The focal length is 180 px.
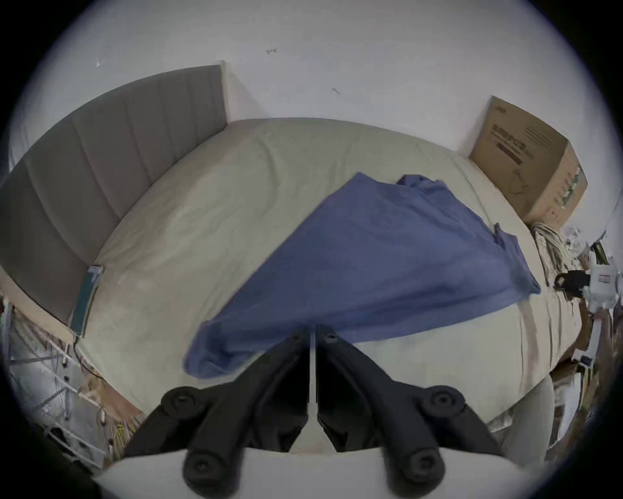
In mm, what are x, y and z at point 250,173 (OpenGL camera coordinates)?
(-152, 192, -421)

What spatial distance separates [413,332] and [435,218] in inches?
9.41

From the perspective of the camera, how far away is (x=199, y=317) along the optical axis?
0.684 feet

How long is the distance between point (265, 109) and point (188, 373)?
3.665 feet

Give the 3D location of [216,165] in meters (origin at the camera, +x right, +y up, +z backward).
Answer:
(-0.276, 0.246, -0.456)

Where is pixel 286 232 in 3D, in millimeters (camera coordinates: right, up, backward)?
(-42, 31, -305)

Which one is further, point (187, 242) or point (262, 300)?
point (187, 242)

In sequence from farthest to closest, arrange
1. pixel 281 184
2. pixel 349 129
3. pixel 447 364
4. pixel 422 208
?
pixel 349 129
pixel 281 184
pixel 422 208
pixel 447 364

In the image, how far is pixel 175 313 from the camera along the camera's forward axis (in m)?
0.21

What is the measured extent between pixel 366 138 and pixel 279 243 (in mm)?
631

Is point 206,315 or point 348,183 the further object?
point 348,183

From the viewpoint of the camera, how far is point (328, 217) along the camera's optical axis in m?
0.32

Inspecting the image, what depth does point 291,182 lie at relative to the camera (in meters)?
0.40

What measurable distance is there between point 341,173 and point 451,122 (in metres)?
0.95

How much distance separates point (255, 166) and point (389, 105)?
2.688 feet

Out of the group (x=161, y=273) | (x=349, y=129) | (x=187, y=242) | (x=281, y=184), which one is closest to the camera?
(x=161, y=273)

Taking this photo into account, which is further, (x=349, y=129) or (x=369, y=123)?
(x=369, y=123)

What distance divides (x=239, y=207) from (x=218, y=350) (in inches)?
10.30

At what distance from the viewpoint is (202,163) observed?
473mm

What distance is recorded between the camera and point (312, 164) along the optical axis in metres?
0.46

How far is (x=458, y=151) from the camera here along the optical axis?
2.683 feet

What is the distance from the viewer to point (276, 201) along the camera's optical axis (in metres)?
0.35

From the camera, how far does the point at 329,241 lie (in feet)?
0.93
